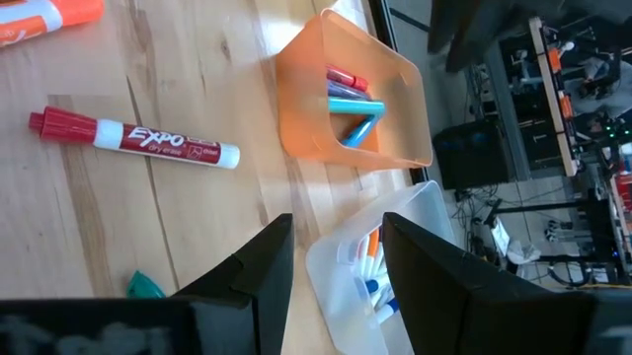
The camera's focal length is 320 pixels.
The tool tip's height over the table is 0.15 metres.
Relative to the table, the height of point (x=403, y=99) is 0.04 metres.
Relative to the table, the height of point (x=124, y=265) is 0.00 metres.
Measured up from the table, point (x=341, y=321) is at 0.02 metres.
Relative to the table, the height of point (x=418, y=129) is 0.05 metres.
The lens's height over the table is 0.22 metres.
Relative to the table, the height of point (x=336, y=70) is 0.02 metres.
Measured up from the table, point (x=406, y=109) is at 0.04 metres.
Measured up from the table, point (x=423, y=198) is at 0.04 metres.
